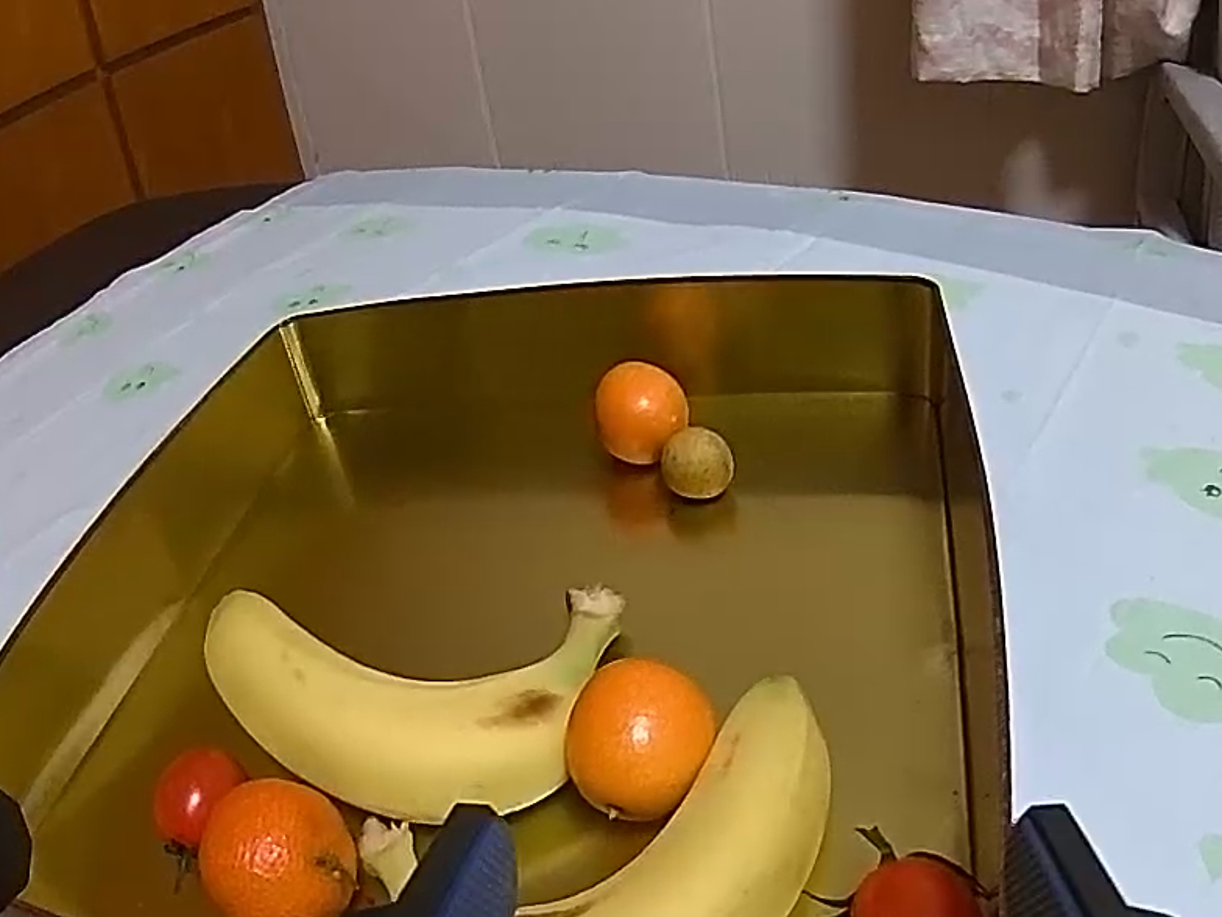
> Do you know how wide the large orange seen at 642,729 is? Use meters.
0.033
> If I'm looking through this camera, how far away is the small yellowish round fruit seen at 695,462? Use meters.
0.323
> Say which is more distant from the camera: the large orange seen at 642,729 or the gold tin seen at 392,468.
gold tin
